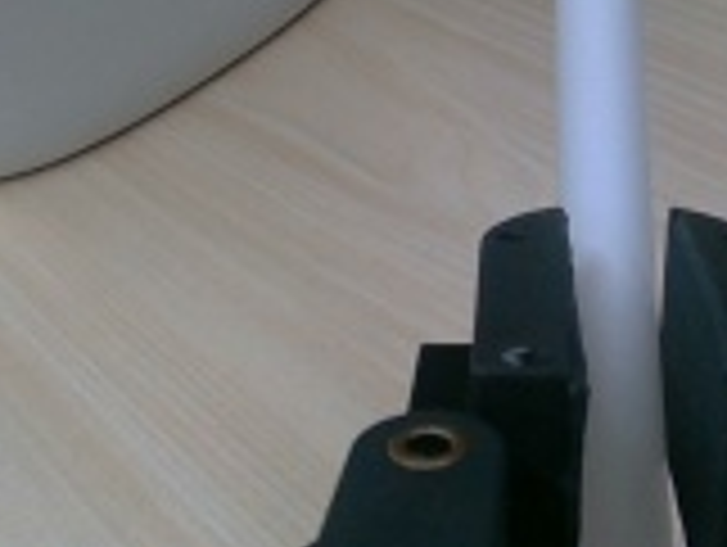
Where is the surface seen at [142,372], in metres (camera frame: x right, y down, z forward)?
(-0.049, 0.022, 0.236)

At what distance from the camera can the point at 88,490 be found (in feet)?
0.72

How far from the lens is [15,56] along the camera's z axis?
0.873 feet

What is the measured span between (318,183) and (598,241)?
6.87 inches

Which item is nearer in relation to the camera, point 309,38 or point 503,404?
point 503,404

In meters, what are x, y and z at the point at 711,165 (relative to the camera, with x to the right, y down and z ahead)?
(0.088, -0.027, 0.237)

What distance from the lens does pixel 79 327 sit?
0.25 meters

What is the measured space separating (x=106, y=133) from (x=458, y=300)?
0.407 ft

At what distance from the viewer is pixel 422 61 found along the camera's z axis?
0.29 m

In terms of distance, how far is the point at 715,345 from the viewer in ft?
0.24

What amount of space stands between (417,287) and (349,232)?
0.03 m

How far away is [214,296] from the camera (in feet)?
0.81

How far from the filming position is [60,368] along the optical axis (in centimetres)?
24.3

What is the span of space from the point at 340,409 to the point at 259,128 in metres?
0.10

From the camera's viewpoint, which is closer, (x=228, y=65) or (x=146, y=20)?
(x=146, y=20)

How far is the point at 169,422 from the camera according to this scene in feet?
0.74

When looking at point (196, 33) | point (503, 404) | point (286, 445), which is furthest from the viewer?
point (196, 33)

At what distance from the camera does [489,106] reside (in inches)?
10.65

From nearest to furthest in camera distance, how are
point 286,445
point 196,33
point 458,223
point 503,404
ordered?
point 503,404 < point 286,445 < point 458,223 < point 196,33

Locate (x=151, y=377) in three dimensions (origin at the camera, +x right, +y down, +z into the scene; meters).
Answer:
(-0.047, 0.023, 0.235)

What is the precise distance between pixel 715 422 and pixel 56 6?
9.11 inches

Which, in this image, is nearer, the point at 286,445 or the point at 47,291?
the point at 286,445
